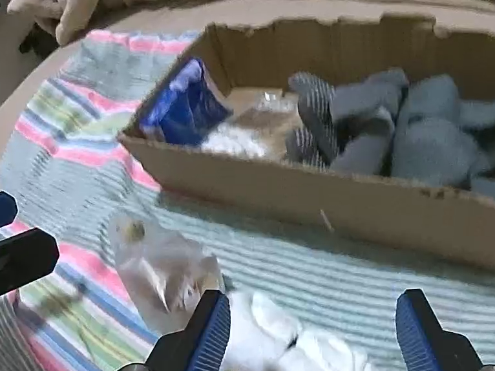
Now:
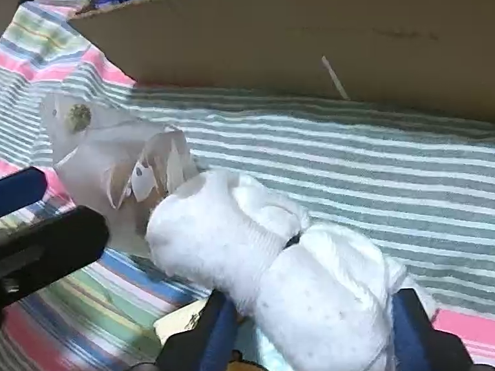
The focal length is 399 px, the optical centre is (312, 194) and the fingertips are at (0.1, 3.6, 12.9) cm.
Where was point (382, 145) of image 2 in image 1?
[356, 272]
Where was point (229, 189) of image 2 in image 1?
[249, 306]
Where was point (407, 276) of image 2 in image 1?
[367, 362]
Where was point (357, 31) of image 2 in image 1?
[346, 203]
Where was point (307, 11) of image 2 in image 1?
[315, 188]
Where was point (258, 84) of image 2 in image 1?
[268, 212]
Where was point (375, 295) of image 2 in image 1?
out of view
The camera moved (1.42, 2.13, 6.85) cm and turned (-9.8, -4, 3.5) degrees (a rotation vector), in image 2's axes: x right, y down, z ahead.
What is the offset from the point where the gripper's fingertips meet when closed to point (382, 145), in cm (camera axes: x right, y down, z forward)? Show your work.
In image 1: (356, 272)
Lens distortion: small
Corrected for the turn = (356, 272) rotated by (9.8, 4, -3.5) degrees = (386, 200)
Shift in y = 200 - 145 = 55 px
Pixels from centre = 200 - 194 = 6 px
Depth = (focal length * move down - pixels from centre * move ahead) / shift = (399 * 2.13 - 6 * 6.85) / 55 = (849.87 - 41.1) / 55 = 808.77 / 55 = 14.7 cm
Right of the camera = (x - centre x) * depth / focal length = (382 - 312) * 14.7 / 399 = 2.6 cm
Down from the camera = (y - centre y) * depth / focal length = (145 - 194) * 14.7 / 399 = -1.8 cm
Offset = (right, down, depth) - fingertips = (2.6, -1.8, 14.7) - (0.1, 3.6, 12.9) = (2.5, -5.4, 1.8) cm
Would the fingertips close on that exact spot? no
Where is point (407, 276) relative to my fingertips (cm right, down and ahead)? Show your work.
In image 1: (367, 362)
Lens distortion: too large to triangulate
Depth: about 12.0 cm
Right of the camera = (x - centre x) * depth / focal length = (407 - 312) * 12.0 / 399 = 2.9 cm
Down from the camera = (y - centre y) * depth / focal length = (276 - 194) * 12.0 / 399 = 2.5 cm
Offset = (right, down, depth) - fingertips = (2.9, 2.5, 12.0) - (0.1, 3.6, 12.9) = (2.8, -1.1, -0.9) cm
Would the fingertips close on that exact spot? maybe
